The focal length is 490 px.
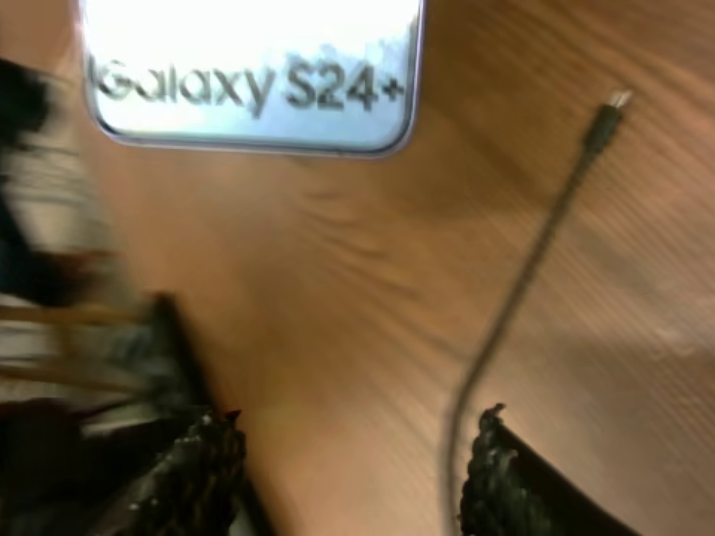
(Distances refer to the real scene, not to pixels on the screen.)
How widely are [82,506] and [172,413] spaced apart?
9.8 cm

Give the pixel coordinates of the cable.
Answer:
[486,358]

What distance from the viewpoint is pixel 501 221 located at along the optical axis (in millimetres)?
256

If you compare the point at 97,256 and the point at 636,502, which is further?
the point at 97,256

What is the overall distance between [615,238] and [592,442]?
0.095 m

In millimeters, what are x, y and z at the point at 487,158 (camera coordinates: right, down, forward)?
(71, -60, 263)

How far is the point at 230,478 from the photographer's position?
0.286 feet

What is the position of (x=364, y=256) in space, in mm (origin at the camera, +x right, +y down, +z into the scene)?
(5, -7, 316)

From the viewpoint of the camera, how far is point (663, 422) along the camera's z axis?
0.204 meters

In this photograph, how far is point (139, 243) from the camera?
524 mm

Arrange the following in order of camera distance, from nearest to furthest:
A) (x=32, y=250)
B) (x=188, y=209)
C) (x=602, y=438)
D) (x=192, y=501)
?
(x=192, y=501) < (x=602, y=438) < (x=188, y=209) < (x=32, y=250)

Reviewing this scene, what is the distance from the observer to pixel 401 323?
295 millimetres

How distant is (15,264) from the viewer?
1.649 m

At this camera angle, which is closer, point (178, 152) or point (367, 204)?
point (367, 204)

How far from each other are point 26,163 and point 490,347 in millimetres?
3508

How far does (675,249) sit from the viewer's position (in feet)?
0.671

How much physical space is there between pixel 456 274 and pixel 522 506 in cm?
20.9

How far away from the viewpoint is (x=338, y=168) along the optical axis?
1.103 feet
